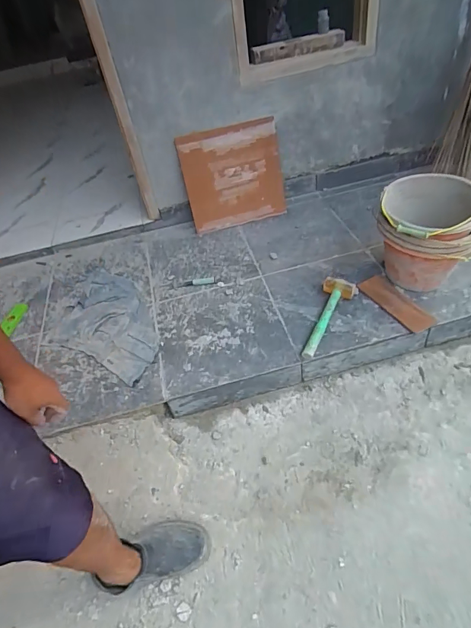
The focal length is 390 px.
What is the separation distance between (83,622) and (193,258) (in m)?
1.11

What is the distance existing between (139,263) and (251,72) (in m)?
0.86

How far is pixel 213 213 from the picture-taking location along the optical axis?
164.8 cm

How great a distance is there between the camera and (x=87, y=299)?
143.8 cm

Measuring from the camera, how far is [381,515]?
962mm

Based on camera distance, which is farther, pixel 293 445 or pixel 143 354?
pixel 143 354

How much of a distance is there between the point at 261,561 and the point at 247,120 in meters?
1.43

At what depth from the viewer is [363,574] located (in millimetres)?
907

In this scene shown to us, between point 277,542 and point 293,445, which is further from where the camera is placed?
point 293,445

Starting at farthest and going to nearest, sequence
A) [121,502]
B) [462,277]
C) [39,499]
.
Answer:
[462,277]
[121,502]
[39,499]

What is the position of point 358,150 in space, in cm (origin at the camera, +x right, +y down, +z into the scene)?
(54.4, -73.8, 167.6)

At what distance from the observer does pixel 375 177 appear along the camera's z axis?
1772 mm

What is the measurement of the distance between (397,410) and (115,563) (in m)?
0.80

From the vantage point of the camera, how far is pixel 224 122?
146.9 cm

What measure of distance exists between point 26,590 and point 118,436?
1.201 ft

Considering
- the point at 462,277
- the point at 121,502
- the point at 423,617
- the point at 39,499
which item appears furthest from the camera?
the point at 462,277

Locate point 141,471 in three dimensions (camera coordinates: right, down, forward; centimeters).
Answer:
(-25.0, 40.4, 105.4)

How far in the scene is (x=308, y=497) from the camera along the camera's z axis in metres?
1.00

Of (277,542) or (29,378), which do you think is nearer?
(29,378)

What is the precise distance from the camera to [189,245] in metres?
1.61

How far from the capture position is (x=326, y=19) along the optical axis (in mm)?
1338

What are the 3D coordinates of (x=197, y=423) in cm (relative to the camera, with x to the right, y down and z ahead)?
(-11.4, 31.3, 117.1)

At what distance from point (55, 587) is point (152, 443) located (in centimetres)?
35.9
